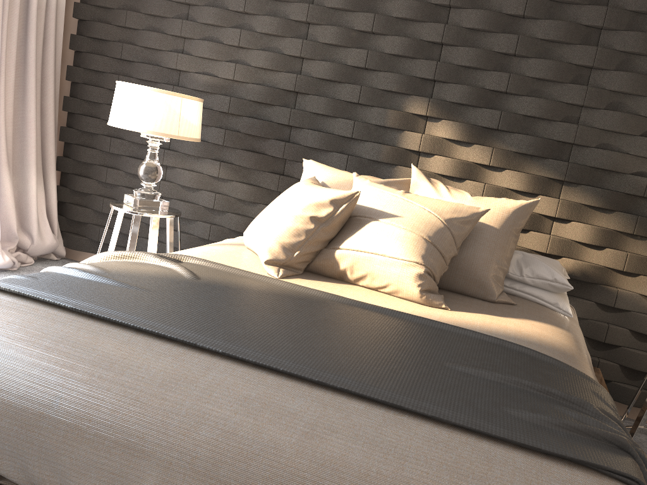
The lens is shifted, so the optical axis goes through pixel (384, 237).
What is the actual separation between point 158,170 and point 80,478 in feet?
6.88

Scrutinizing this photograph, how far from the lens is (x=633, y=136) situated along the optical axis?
2860 millimetres

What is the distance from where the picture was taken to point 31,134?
3.41 metres

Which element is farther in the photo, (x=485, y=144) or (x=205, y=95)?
(x=205, y=95)

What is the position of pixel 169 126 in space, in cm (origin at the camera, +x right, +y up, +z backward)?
(-108, 56, -279)

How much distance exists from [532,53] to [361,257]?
157 centimetres

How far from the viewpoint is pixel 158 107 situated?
276 cm

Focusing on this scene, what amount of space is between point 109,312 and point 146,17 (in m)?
2.66

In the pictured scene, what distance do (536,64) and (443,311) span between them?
5.16ft

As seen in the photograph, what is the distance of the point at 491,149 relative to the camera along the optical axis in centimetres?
302

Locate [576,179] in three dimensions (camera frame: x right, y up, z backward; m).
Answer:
(1.01, 0.31, -2.93)

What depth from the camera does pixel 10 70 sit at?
10.7 feet

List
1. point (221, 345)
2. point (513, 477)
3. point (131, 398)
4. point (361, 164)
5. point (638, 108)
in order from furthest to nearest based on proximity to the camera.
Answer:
point (361, 164)
point (638, 108)
point (221, 345)
point (131, 398)
point (513, 477)

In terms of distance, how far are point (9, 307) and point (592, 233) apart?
8.38 ft

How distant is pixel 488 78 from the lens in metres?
3.00

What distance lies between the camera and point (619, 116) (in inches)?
112

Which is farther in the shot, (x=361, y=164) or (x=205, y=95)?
(x=205, y=95)

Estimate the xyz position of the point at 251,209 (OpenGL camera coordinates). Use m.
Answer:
(-0.82, 0.17, -3.43)

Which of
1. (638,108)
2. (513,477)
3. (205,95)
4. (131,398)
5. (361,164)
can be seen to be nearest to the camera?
(513,477)

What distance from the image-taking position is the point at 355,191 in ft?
7.10

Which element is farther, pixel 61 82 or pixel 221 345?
pixel 61 82

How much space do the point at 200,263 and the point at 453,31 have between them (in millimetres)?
1884

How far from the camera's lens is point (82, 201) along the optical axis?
3.73 meters
